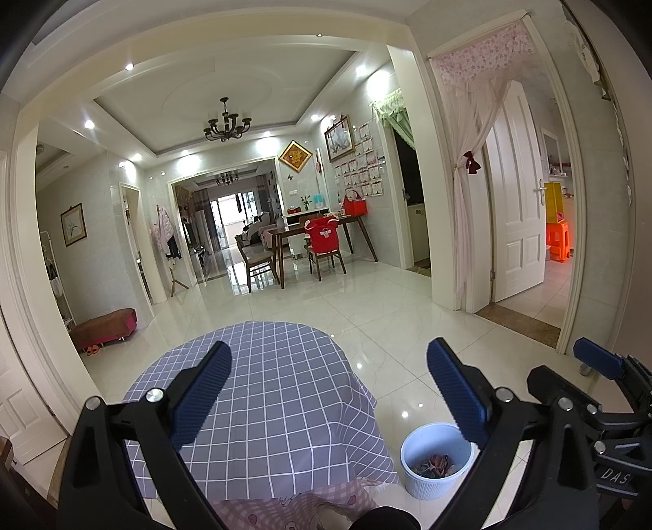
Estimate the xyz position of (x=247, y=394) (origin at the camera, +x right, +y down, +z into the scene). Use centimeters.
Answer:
(-15.5, 23.8, 42.7)

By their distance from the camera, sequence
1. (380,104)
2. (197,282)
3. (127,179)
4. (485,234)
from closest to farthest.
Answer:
(485,234), (380,104), (127,179), (197,282)

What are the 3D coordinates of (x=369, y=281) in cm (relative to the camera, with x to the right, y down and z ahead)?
(49.2, 11.9, 291.9)

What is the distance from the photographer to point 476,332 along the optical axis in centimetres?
150.1

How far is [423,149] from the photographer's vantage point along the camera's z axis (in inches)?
64.76

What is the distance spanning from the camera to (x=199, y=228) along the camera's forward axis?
4824 millimetres

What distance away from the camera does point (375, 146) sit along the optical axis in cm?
281.9

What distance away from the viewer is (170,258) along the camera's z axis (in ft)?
12.638

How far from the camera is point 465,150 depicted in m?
1.308

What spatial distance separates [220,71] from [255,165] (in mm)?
3074

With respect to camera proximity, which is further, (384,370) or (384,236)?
(384,236)

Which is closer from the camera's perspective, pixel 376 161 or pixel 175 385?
pixel 175 385

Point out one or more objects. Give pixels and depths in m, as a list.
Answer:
- table [273, 391]: 0.426 m

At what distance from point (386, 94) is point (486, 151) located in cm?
145.9

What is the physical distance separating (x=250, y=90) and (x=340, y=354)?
10.718 feet

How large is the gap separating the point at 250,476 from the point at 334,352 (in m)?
0.324

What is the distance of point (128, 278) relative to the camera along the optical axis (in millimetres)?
2471

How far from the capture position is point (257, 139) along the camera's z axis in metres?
4.218
